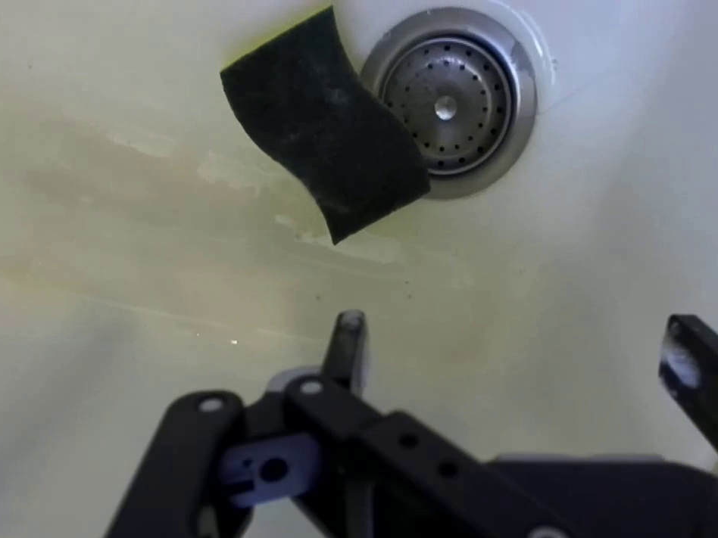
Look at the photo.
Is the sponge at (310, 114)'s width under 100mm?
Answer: Yes
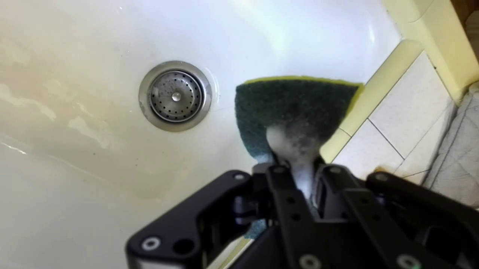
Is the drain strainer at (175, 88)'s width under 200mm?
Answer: Yes
